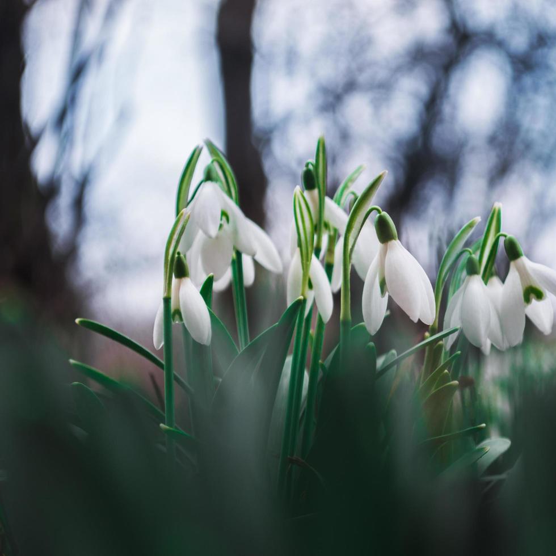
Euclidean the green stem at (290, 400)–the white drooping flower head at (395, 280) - 0.04 meters
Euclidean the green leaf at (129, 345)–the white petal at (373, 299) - 0.06 meters
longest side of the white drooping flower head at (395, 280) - 0.03 meters
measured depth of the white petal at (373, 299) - 0.24 meters
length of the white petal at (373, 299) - 0.02 meters
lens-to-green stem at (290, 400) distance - 0.23 meters
